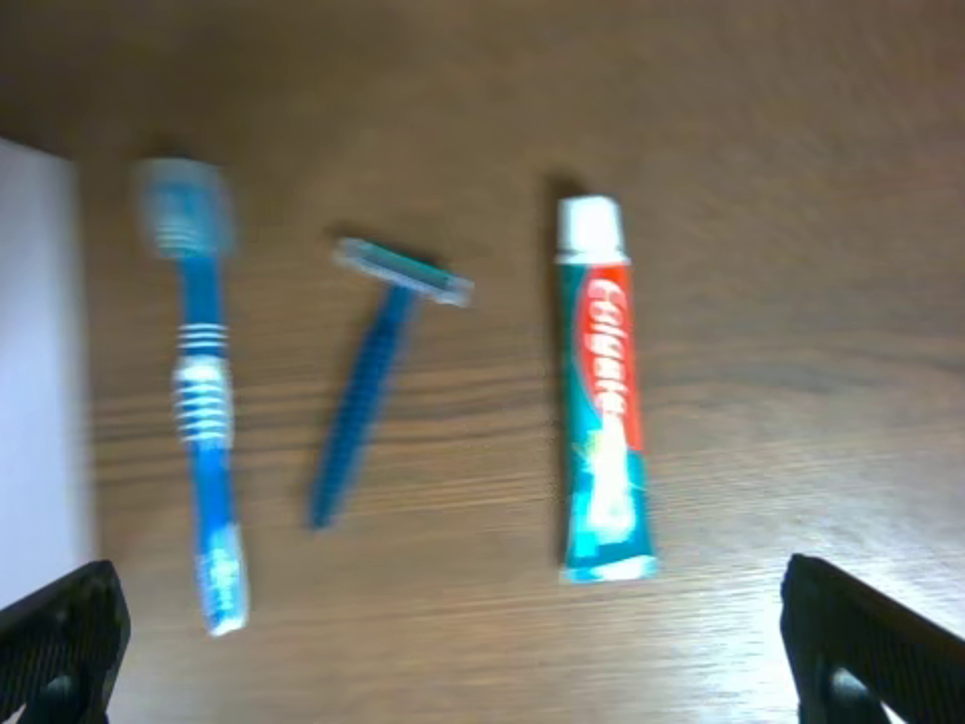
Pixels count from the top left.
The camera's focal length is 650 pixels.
> Which way does the blue toothbrush at [181, 182] slide in the picture if it's pulled toward the blue razor at [417, 280], left or right?
right
> Moving rightward in the image from the blue razor at [417, 280], is the gripper heading away from or toward the toothpaste tube at [610, 541]?
toward
> Going to the toothpaste tube at [610, 541] after the blue toothbrush at [181, 182], would the gripper head right or left?
right
> To drag a selection box from the center of the toothpaste tube at [610, 541] to the center of the blue toothbrush at [181, 182] in top-origin pixel coordinates, would the y displacement be negative or positive?
negative
> Were the photo printed and hung upside down on a wall, which of the blue toothbrush at [181, 182] or the toothpaste tube at [610, 541] would be seen nearer the ceiling?
the toothpaste tube
